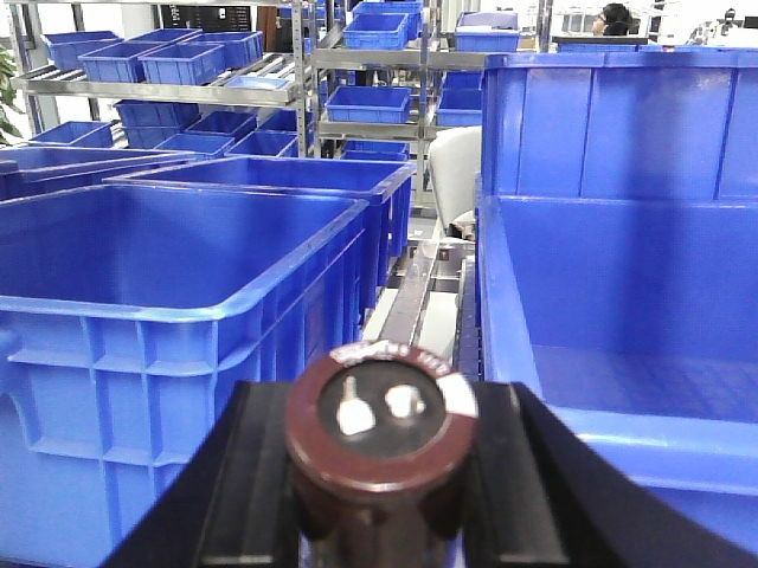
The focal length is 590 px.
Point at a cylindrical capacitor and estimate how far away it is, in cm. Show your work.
Position in the image: (383, 414)
Opposite edges: (290, 454), (468, 454)
Size in the image = 468 - 290 = 178 px
Actual size ≈ 2.5 cm
Distance = focal length * actual size / size in the image = 590 * 2.5 / 178 = 8.3 cm
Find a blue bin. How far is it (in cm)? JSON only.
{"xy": [133, 330], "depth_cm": 27.0}
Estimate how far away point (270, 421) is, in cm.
9.6
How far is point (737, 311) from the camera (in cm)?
59.0
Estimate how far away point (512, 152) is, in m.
0.612
